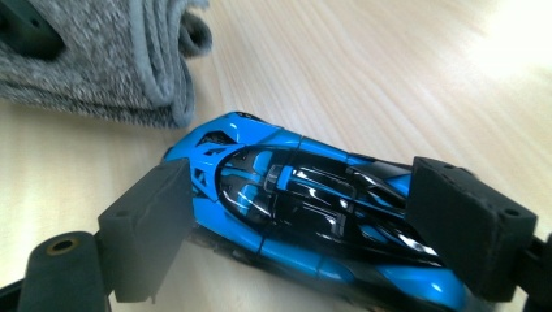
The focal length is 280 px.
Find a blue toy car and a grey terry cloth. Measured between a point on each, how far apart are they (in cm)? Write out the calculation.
Blue toy car: pixel (297, 208), depth ≈ 11.4 cm
Grey terry cloth: pixel (117, 78), depth ≈ 10.9 cm
Offset across the image ≈ 8.7 cm
Depth offset = 11.4 − 10.9 = 0.5 cm
Straight-line distance = √(offset across the image² + depth offset²) = √(8.7² + 0.5²) = 8.7 cm
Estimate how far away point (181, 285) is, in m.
0.126
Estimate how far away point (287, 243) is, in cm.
11.4
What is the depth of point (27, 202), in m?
0.142
